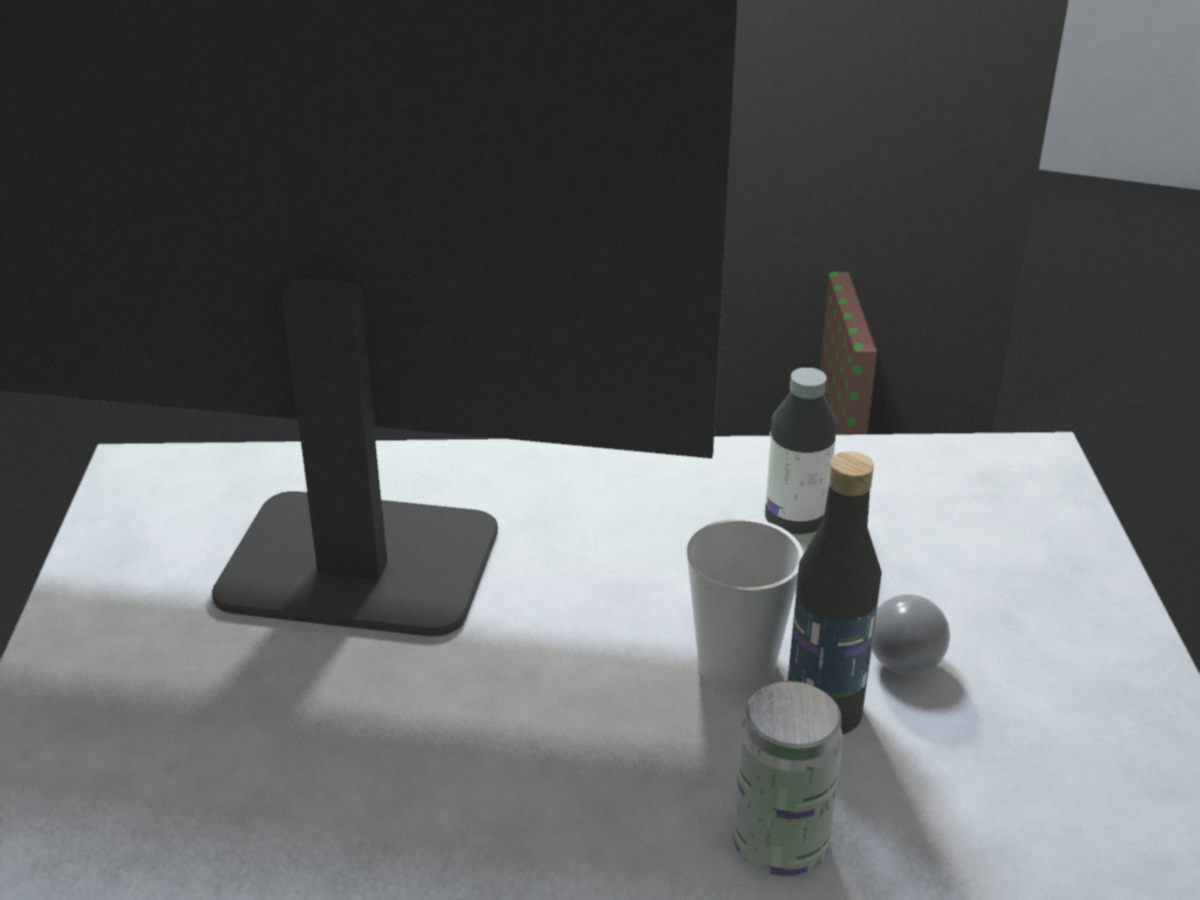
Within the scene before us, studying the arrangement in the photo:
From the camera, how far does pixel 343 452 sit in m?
1.212

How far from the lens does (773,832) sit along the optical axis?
39.42 inches

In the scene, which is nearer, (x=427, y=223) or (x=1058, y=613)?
(x=427, y=223)

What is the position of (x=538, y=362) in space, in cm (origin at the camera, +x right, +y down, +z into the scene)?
(-4.8, -6.8, 116.5)

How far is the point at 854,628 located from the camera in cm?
108.3

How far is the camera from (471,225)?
3.639ft

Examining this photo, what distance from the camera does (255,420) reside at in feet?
9.730

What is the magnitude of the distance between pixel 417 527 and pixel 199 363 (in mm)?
247

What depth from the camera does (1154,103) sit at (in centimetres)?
381.4

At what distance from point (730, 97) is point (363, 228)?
0.294 metres

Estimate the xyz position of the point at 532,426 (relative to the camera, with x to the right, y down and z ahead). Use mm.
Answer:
(-54, -19, 1199)

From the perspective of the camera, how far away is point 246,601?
1.257m

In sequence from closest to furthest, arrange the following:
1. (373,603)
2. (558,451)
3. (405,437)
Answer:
(373,603) → (558,451) → (405,437)

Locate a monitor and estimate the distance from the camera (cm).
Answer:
(371, 248), 113.4 cm

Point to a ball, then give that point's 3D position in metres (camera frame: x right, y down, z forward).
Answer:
(910, 634), at (0.239, 0.142, 1.159)

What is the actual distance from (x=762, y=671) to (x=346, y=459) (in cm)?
37.3

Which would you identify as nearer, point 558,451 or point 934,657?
point 934,657

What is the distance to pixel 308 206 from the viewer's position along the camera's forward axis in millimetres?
1123

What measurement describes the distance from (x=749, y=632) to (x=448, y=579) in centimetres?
28.3
